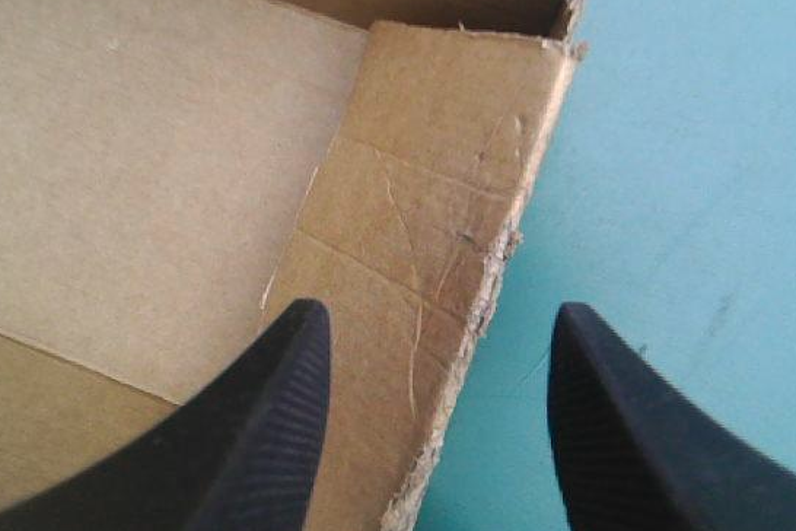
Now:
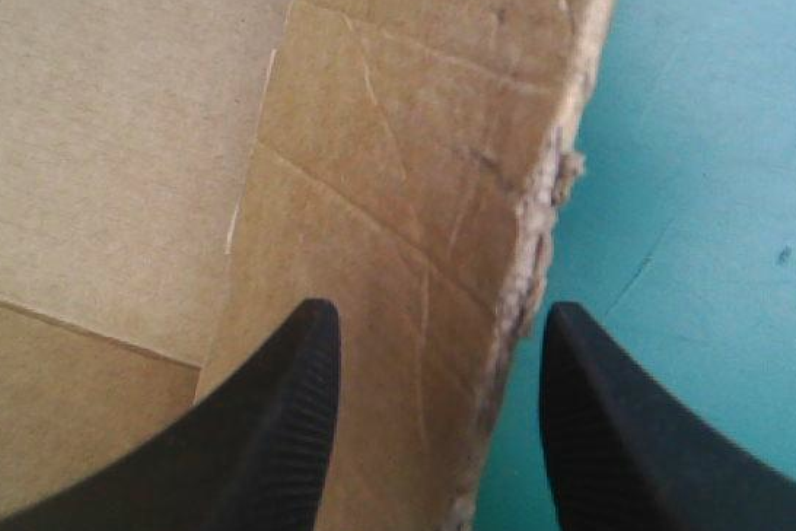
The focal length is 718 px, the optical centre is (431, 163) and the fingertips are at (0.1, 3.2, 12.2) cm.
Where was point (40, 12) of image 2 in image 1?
[120, 121]
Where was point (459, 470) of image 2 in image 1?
[436, 415]
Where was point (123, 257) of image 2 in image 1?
[151, 317]
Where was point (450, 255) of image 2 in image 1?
[438, 293]
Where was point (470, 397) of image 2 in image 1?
[446, 370]
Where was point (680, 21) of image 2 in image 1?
[581, 180]
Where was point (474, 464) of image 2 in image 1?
[446, 411]
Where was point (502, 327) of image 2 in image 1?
[470, 328]
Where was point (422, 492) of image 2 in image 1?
[408, 436]
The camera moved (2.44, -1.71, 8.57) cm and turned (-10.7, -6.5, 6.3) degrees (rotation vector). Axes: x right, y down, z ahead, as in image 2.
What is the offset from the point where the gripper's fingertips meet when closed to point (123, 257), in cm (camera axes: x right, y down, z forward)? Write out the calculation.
Same point in image 1: (151, 317)
Lens distortion: small
Without the rotation = (151, 317) rotated by (10.7, 6.5, -6.3) degrees = (257, 201)
Parallax in x = 257 - 123 = 134 px
Pixels from centre = 257 - 431 = -174 px
Depth = (focal length * move right - pixels from centre * move ahead) / parallax = (718 * 2.44 - (-174) * 8.57) / 134 = (1751.92 - (-1491.18)) / 134 = 3243.1 / 134 = 24.2 cm
Right of the camera = (x - centre x) * depth / focal length = (123 - 431) * 24.2 / 718 = -10.4 cm
Down from the camera = (y - centre y) * depth / focal length = (257 - 163) * 24.2 / 718 = 3.2 cm
From the fingertips = (right, down, depth) - fingertips = (-10.4, 3.2, 24.2) - (0.1, 3.2, 12.2) = (-10.5, 0.0, 12.0) cm
Between the fingers? no
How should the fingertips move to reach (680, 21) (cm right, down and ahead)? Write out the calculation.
Same point in image 1: (581, 180)
Lens distortion: small, but the shift is too small to rely on once the turn is undone
Depth by eye ~ 20.7 cm
Right of the camera = (x - centre x) * depth / focal length = (680 - 431) * 20.7 / 718 = 7.2 cm
Down from the camera = (y - centre y) * depth / focal length = (21 - 163) * 20.7 / 718 = -4.1 cm
From the fingertips = (right, down, depth) - fingertips = (7.2, -4.1, 20.7) - (0.1, 3.2, 12.2) = (7.1, -7.3, 8.5) cm
Between the fingers? no
